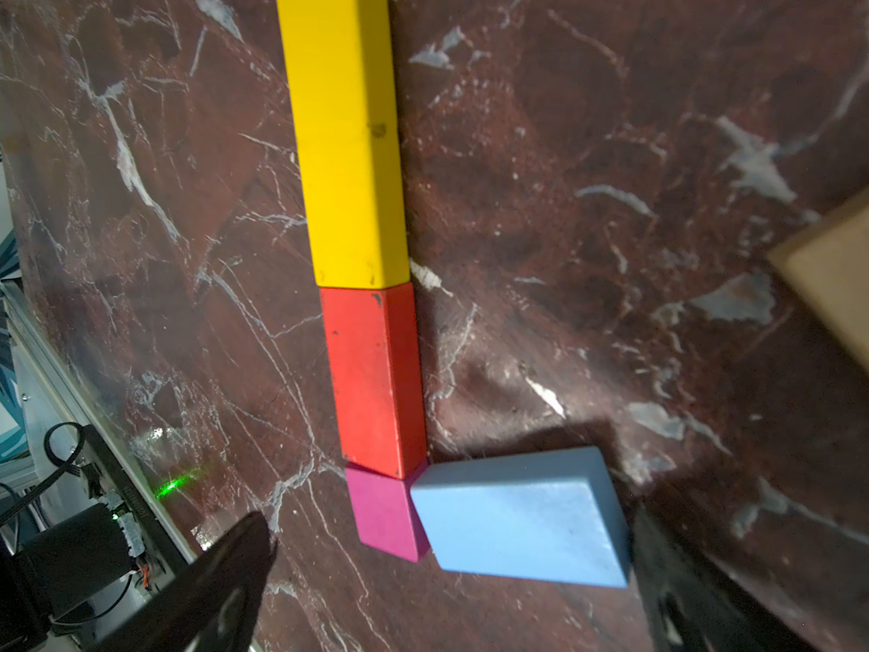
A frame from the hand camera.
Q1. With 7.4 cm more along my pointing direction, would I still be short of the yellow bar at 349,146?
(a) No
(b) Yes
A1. a

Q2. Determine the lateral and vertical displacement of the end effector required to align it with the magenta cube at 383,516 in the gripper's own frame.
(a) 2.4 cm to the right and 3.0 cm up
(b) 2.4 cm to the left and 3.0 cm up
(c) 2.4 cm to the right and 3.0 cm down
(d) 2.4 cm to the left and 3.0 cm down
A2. d

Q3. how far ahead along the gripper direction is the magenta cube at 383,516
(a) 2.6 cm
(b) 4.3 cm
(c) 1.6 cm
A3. a

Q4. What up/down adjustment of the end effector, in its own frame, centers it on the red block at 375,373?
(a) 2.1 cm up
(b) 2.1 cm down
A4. a

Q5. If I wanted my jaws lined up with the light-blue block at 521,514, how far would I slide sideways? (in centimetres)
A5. 2.0 cm to the right

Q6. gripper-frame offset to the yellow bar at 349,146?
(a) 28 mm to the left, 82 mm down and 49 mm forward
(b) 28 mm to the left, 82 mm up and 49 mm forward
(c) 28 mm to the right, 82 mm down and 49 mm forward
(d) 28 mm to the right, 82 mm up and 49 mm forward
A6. b

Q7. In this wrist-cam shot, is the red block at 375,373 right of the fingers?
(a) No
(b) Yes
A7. a

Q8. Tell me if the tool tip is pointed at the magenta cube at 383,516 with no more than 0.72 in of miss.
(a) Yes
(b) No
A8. b

